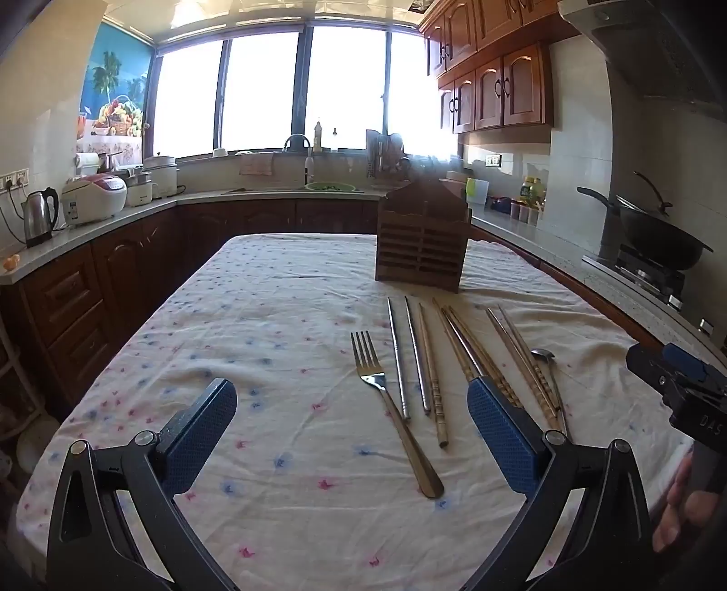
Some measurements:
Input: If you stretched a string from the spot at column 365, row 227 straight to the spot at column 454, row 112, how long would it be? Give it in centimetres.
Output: 106cm.
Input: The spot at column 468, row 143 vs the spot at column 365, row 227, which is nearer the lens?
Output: The spot at column 365, row 227.
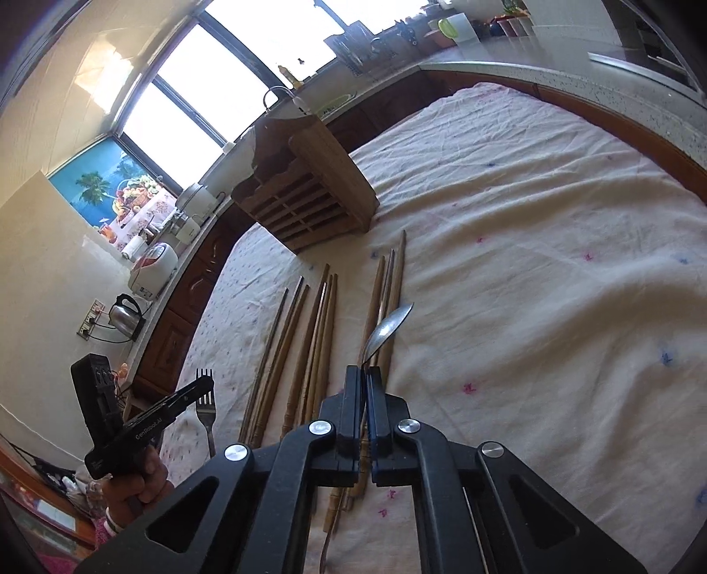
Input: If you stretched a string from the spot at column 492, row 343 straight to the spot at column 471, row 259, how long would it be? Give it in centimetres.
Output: 7cm.
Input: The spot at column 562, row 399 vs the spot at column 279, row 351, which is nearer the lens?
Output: The spot at column 562, row 399.
